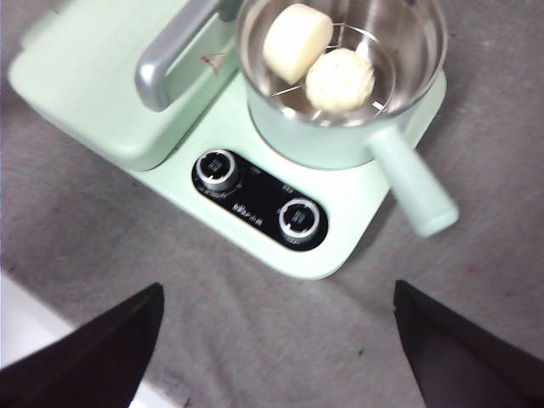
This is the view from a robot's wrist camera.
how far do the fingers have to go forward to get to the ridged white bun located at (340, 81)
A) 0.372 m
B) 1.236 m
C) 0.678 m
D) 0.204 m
D
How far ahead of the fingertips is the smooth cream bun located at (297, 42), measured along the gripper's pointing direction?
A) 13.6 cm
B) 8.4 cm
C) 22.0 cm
C
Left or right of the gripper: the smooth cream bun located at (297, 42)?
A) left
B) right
B
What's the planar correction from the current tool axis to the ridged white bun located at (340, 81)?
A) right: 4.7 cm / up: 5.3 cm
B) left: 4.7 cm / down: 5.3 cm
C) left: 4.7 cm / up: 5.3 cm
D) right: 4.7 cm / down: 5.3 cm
A
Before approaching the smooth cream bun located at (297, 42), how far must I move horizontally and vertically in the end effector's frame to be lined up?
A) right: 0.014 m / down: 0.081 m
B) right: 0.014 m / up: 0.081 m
B
